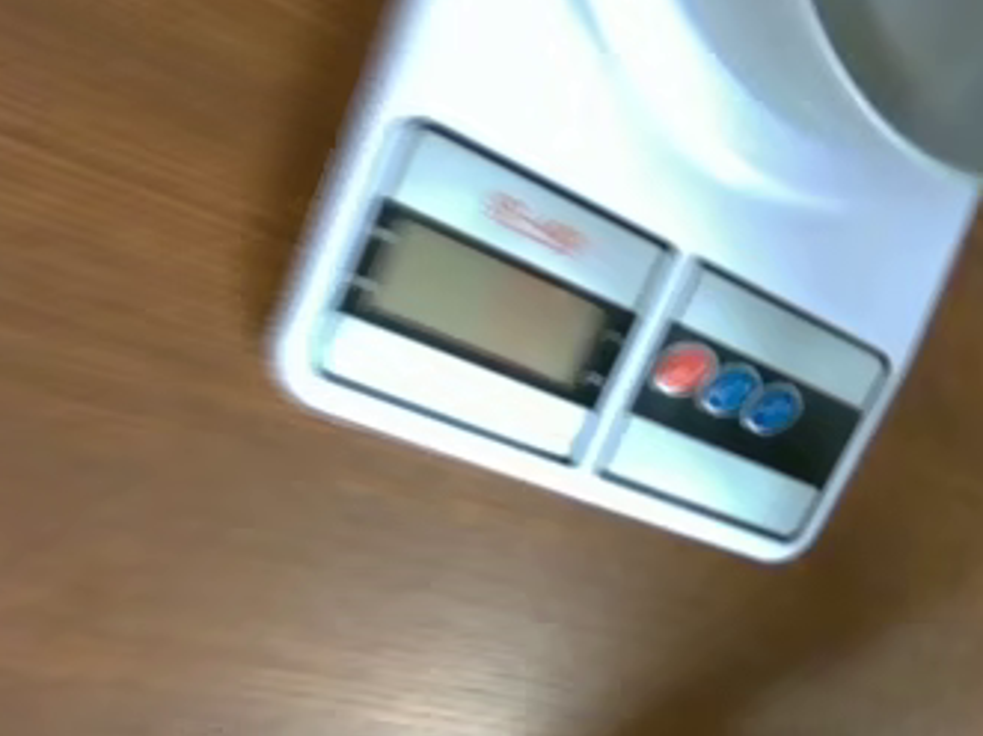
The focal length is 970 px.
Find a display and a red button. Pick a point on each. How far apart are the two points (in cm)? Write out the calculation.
Display: at (449, 289), depth ≈ 20.3 cm
Red button: at (687, 363), depth ≈ 23.1 cm
Offset in the image plane ≈ 5.6 cm
Depth offset = 23.1 - 20.3 = 2.8 cm
Straight-line distance = sqrt(offset in the image plane^2 + depth offset^2) = sqrt(5.6^2 + 2.8^2) = 6.3 cm
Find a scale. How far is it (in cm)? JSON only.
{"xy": [622, 271], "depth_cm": 21.6}
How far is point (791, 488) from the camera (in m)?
0.255
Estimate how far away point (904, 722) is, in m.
0.320
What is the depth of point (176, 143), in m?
0.192
